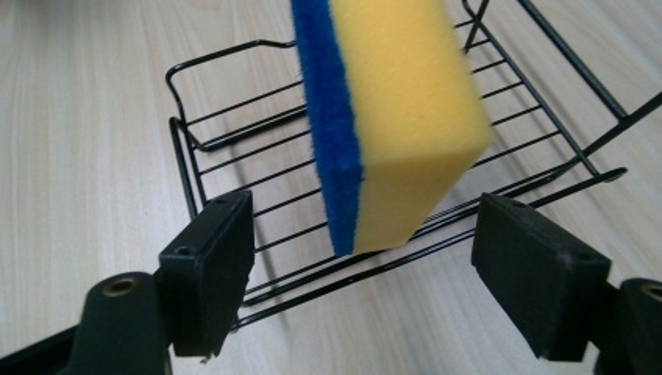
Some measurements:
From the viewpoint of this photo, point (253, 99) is 246 mm away.
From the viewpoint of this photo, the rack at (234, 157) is 231 mm away.
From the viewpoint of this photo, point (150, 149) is 240 mm away.
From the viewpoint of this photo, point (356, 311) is 188 mm away.
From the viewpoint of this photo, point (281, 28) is 270 mm away.
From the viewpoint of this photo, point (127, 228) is 219 mm away.
